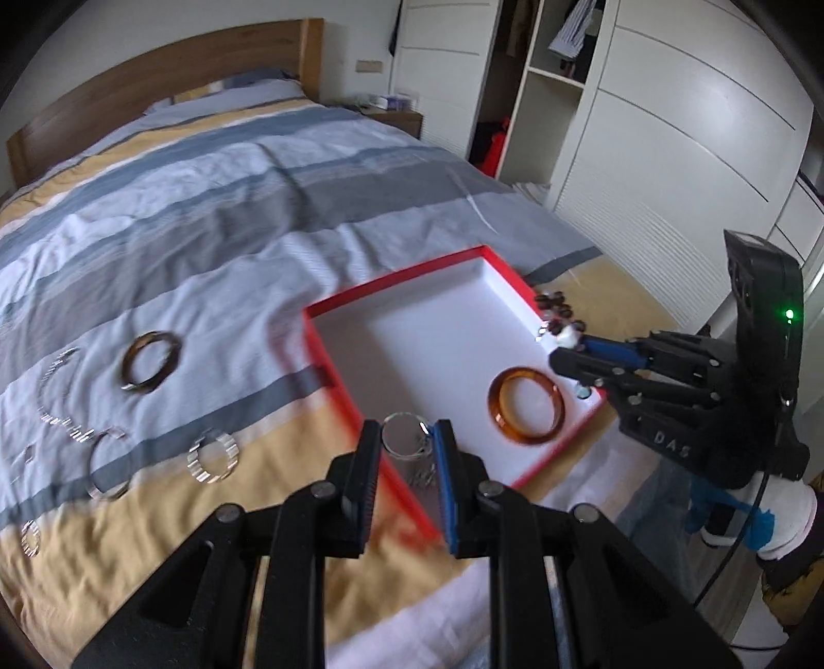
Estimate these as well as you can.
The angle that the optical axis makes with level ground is 51 degrees.
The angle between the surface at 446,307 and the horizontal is 2 degrees.
